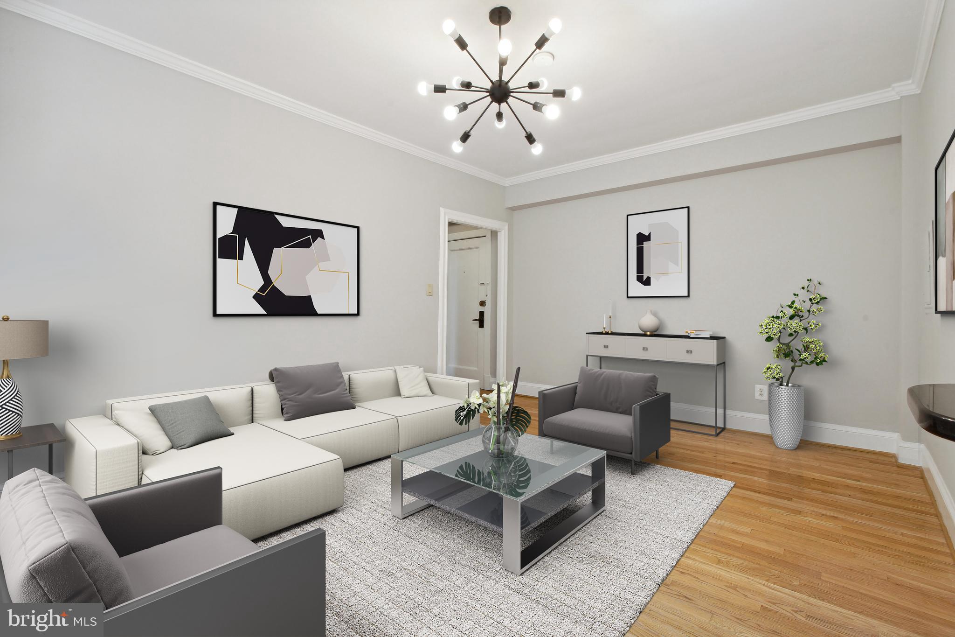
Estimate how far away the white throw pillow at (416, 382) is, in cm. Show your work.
Endpoints: (395, 368), (432, 394)
Physical span ≈ 42.8 cm
Apparent span = √((432 - 395)² + (394 - 368)²) = 45 px
Focal length ≈ 460 px
Depth = focal length · physical span / apparent span = 460 · 42.8 / 45 = 437.5 cm
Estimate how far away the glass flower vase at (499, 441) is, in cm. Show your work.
Endpoints: (481, 439), (518, 439)
Physical span ≈ 20.4 cm
Apparent span = 518 - 481 = 37 px
Depth = focal length · physical span / apparent span = 460 · 20.4 / 37 = 253.6 cm
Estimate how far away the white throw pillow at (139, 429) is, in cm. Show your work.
Endpoints: (123, 409), (163, 452)
Physical span ≈ 33.7 cm
Apparent span = √((163 - 123)² + (452 - 409)²) = 59 px
Depth = focal length · physical span / apparent span = 460 · 33.7 / 59 = 262.7 cm
